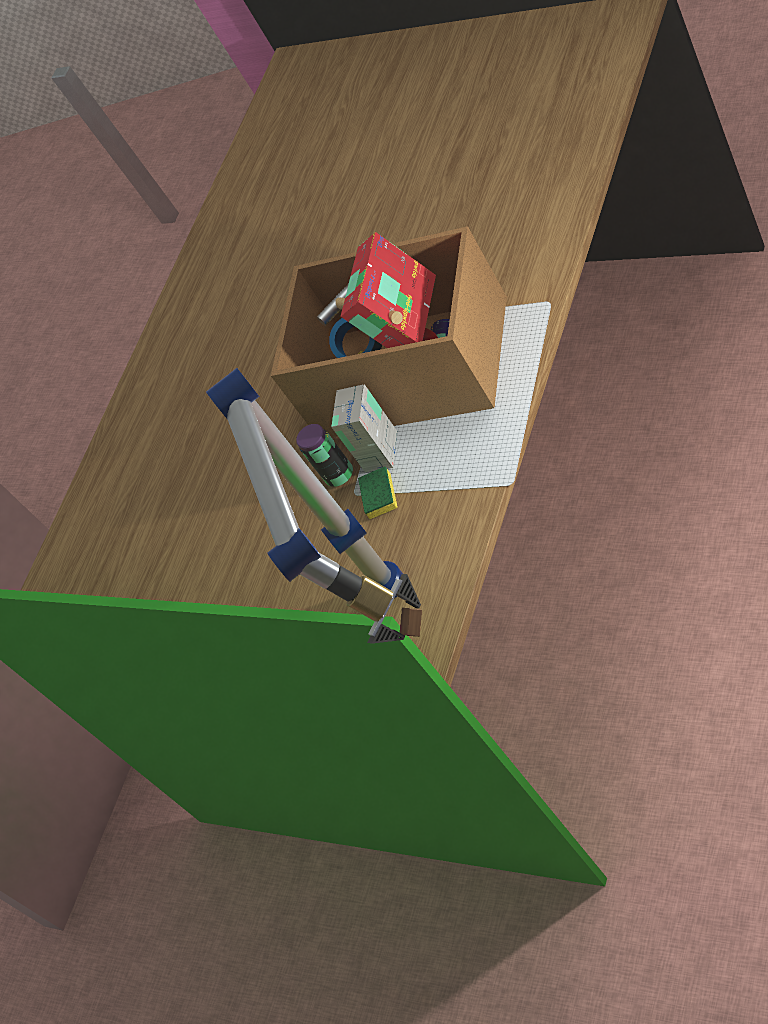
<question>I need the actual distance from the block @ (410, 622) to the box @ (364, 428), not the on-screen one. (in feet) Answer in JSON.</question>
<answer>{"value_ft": 2}</answer>
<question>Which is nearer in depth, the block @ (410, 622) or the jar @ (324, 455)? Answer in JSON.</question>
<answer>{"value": "block"}</answer>
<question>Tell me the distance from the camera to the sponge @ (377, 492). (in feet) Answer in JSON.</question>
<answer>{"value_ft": 10}</answer>
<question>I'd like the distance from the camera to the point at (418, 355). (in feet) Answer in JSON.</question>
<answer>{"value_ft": 10}</answer>
